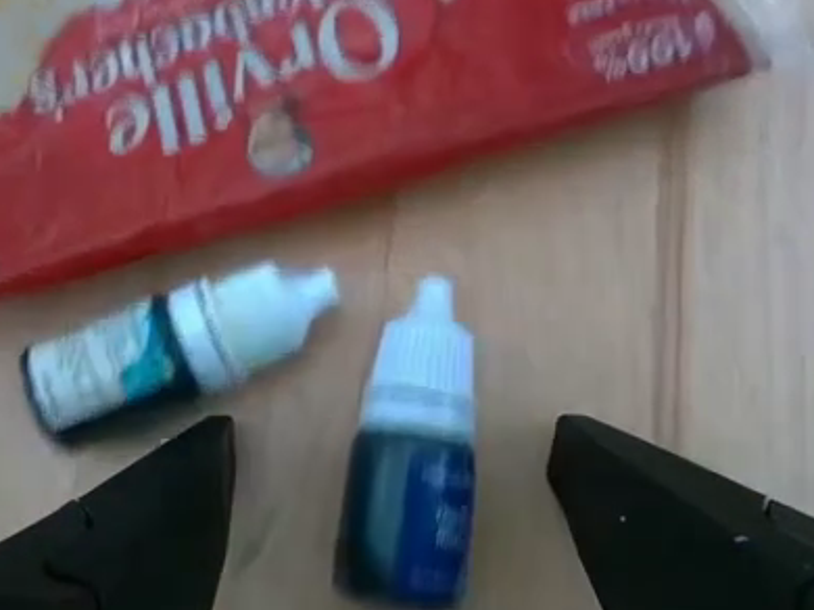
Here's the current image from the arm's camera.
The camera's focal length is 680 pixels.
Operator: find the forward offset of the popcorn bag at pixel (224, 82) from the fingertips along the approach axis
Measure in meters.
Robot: About 0.016 meters.
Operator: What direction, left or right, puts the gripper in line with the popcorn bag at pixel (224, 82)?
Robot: From what I can see, left.
